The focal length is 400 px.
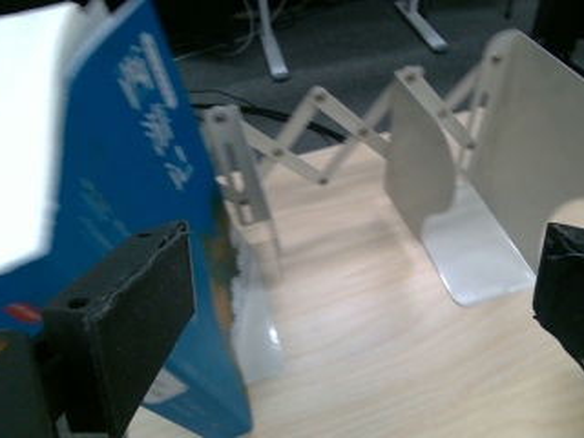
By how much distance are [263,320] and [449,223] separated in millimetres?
209

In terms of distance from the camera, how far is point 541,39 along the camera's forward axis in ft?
4.705

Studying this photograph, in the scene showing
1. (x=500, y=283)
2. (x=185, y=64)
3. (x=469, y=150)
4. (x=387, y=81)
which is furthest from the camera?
(x=185, y=64)

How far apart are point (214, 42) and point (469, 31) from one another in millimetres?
1193

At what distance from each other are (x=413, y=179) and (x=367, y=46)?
5.484ft

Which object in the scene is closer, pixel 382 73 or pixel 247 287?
pixel 247 287

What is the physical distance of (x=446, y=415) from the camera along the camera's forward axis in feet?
0.940

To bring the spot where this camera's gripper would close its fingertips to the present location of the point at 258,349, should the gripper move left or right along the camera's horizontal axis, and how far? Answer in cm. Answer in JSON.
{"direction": "left", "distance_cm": 4.7}

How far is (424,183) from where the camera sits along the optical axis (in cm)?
31.2

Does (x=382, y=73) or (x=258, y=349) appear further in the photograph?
(x=382, y=73)

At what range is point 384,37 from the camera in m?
1.837

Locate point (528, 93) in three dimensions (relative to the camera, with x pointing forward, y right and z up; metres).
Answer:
(0.302, 0.191, 0.101)

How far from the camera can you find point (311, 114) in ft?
1.041

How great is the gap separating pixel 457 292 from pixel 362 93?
1.362 metres

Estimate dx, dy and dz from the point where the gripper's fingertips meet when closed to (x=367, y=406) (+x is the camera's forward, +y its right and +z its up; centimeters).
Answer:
(18.6, 3.8, -13.6)

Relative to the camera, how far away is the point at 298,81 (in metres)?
1.676

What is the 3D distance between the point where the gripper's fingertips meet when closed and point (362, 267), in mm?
270

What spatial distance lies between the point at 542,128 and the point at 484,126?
0.070m

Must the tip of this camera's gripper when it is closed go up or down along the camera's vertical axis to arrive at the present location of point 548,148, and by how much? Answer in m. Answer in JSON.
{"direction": "up", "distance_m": 0.063}

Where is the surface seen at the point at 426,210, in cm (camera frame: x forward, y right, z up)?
(32.5, 11.3, 0.7)

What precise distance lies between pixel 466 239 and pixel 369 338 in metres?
0.143

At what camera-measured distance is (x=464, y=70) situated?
1602 millimetres

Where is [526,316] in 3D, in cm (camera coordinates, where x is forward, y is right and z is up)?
(32.5, 20.4, -8.5)

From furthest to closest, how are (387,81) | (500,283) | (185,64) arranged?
1. (185,64)
2. (387,81)
3. (500,283)

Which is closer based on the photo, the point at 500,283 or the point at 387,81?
the point at 500,283

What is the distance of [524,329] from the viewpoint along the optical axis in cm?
31.9

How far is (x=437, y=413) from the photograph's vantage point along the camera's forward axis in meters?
0.289
